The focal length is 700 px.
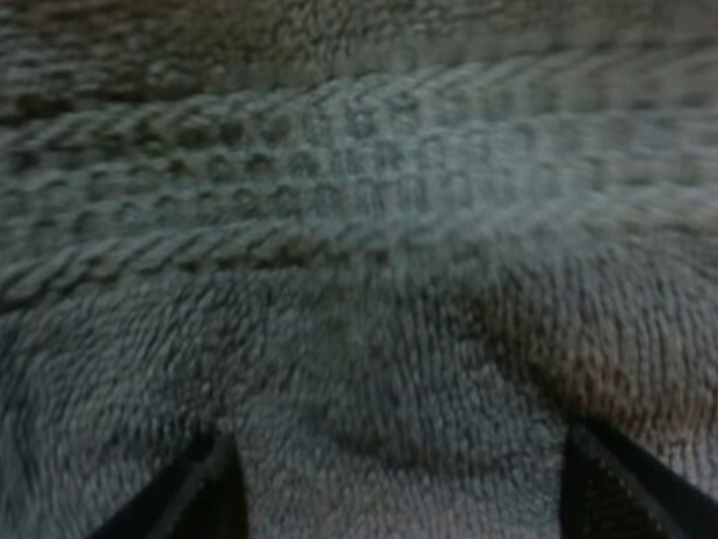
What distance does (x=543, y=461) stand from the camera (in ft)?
0.345

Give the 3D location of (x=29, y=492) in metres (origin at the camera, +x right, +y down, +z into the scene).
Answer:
(-0.047, 0.032, 0.103)

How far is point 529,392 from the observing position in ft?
0.327

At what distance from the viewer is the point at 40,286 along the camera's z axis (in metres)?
0.093

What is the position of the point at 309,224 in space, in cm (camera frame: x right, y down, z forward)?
(-0.7, -0.6, 9.3)

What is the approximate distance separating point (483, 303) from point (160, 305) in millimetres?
43

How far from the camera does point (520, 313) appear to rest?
96 millimetres

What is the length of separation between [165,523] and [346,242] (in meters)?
0.040

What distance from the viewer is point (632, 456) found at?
8.7 cm

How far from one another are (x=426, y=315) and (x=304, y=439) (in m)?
0.025

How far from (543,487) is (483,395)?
1.9cm

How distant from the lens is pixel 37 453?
10.1cm

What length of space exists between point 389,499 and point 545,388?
0.092ft

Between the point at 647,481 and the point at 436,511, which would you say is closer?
the point at 647,481

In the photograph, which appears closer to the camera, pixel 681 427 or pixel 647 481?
pixel 647 481

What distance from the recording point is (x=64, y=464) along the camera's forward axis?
0.331ft

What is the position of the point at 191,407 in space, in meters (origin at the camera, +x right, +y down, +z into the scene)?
(-0.023, 0.019, 0.099)

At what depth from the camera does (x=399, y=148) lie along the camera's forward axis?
9.0 centimetres

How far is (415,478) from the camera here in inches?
4.09

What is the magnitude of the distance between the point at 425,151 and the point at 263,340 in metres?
0.033
